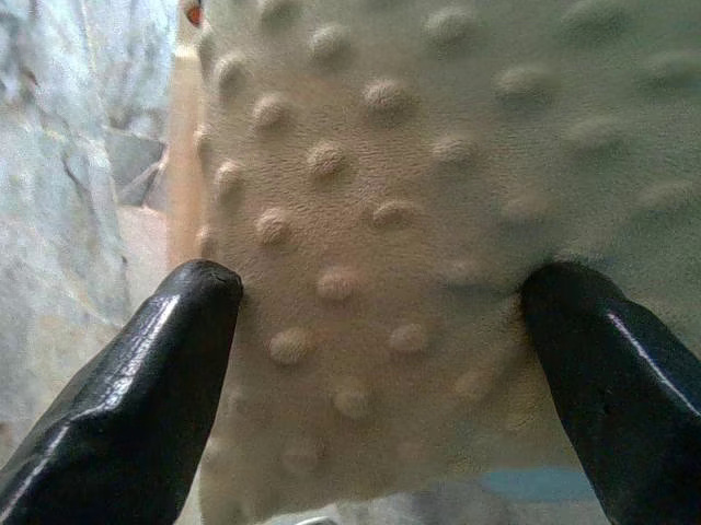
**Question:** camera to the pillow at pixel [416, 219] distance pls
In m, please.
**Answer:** 0.094 m

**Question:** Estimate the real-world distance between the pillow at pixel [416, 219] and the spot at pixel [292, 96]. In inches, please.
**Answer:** 1.5 in

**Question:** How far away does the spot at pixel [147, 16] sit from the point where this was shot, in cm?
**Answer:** 68.0 cm

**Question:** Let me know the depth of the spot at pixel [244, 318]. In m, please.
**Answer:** 0.102 m

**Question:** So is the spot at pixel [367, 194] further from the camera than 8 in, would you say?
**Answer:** no

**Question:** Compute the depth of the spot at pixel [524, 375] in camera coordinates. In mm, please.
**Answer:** 97 mm

